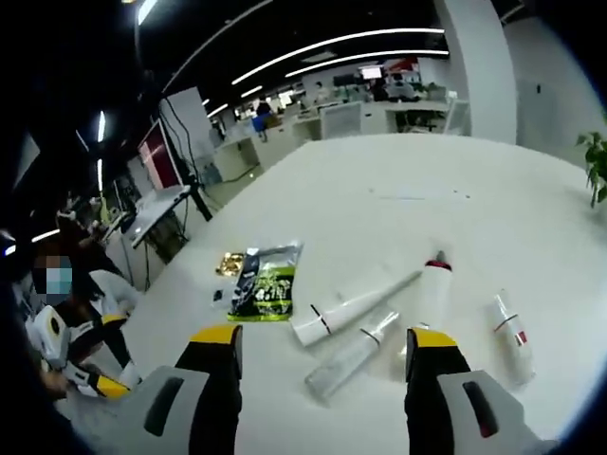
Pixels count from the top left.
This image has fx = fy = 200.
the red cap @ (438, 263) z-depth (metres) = 0.207
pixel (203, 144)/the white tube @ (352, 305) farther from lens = pixel (203, 144)
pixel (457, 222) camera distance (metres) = 0.298
